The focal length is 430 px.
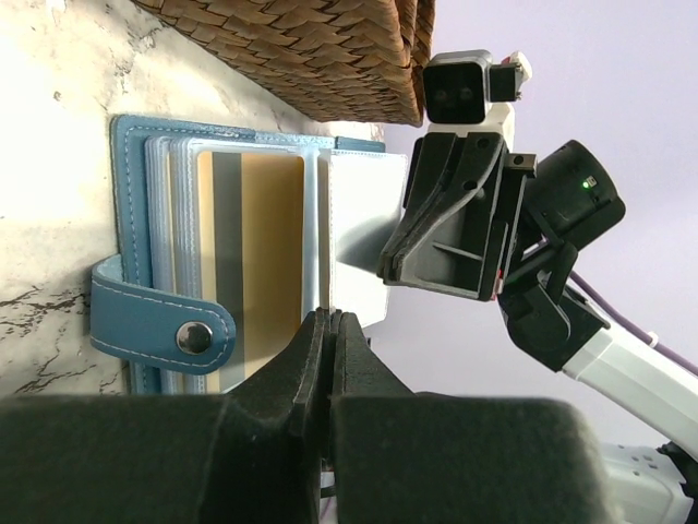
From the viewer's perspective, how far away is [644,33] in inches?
25.83

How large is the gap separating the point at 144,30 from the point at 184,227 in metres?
0.063

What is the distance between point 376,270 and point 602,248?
0.610 meters

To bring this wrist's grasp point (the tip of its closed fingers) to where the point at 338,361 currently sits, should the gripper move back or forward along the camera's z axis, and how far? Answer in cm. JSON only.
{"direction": "back", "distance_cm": 5.2}

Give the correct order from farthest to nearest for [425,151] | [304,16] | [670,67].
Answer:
[670,67], [425,151], [304,16]

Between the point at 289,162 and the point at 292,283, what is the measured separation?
45mm

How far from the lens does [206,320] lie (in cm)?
11.2

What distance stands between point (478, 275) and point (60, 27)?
0.217 metres

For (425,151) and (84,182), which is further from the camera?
(425,151)

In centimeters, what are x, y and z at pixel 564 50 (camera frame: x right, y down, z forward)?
(34.1, -34.8, 68.1)

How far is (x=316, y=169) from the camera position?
6.06 inches

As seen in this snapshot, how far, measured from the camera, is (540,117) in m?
0.691

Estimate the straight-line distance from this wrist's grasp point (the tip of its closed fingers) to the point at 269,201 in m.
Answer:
0.048

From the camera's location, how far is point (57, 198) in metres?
0.108

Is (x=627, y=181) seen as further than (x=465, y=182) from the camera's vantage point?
Yes

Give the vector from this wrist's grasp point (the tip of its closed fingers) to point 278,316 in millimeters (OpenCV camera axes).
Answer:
(-21, 0, 12)

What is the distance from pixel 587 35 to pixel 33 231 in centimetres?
81.2

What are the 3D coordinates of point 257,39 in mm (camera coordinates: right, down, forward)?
(-32, -78, 145)

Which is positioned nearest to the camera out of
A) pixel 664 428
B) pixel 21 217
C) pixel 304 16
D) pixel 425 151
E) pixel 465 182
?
pixel 21 217

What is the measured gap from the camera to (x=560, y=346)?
0.333 metres

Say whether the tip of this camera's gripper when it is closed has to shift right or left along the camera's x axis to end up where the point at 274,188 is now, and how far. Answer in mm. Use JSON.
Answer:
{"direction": "left", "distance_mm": 21}

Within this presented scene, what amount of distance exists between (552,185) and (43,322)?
0.313 metres

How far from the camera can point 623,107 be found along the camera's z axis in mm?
665

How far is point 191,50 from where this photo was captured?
6.21 inches

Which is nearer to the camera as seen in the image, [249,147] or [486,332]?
[249,147]

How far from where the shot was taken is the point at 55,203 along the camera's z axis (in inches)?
4.25

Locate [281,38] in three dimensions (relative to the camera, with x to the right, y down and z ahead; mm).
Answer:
(-24, -77, 143)
